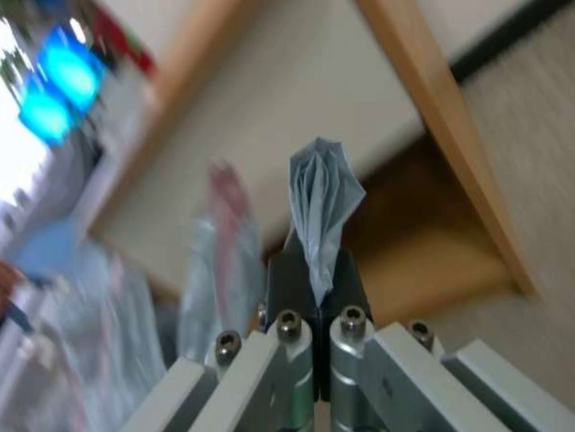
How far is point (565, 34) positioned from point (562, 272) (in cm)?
33.3

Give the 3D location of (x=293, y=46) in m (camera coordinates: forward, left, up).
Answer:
(0.231, -0.004, 0.093)

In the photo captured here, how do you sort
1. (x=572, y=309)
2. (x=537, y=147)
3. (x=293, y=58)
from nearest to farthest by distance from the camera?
(x=293, y=58) < (x=572, y=309) < (x=537, y=147)

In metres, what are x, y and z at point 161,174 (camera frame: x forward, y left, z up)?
(0.314, 0.126, 0.031)

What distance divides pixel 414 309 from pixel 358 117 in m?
0.275

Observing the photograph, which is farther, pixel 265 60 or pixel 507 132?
pixel 507 132

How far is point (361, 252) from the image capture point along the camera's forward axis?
55.6 centimetres

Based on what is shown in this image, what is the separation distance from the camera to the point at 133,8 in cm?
57.5

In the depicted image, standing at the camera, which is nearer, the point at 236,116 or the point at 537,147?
the point at 236,116

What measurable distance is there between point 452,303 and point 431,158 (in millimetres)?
178

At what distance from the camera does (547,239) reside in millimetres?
441

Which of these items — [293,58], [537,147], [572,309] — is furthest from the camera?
[537,147]

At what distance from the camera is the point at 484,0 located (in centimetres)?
55.5

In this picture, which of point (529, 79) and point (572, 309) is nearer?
point (572, 309)

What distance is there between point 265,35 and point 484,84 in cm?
56.7

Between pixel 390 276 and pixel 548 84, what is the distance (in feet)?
1.187

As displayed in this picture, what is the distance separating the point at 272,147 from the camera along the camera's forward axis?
29.2 cm

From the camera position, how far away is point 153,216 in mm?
354

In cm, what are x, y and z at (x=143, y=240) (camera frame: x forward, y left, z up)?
(38.0, 17.4, -2.2)

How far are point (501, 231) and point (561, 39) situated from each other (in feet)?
1.294

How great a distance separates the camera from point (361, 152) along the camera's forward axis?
0.294 m

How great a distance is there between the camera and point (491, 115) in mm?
578

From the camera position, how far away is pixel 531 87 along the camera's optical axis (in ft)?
1.793
